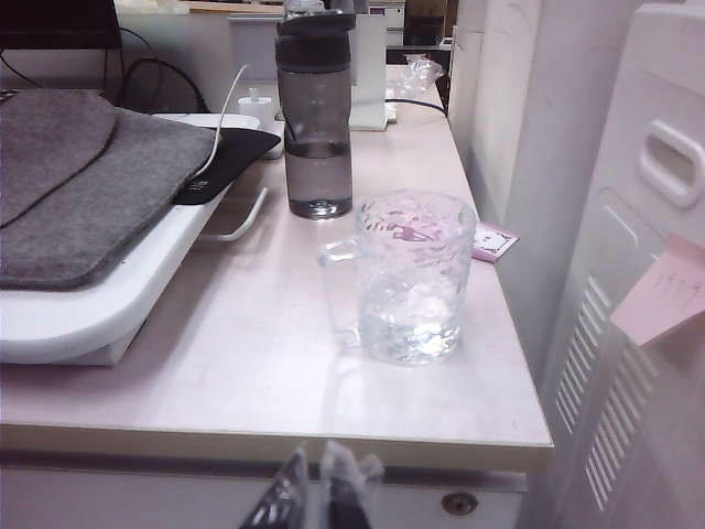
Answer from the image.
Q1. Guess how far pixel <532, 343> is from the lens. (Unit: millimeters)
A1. It's roughly 622 mm from the lens.

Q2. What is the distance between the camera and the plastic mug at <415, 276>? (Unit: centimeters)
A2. It's roughly 30.0 cm from the lens.

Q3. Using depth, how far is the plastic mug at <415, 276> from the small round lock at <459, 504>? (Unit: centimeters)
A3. Roughly 16.5 cm.

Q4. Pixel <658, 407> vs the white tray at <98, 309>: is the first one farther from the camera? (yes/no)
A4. yes

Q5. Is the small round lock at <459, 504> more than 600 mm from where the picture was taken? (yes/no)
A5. no

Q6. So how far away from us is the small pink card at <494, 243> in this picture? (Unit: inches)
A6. 18.7 in, roughly.

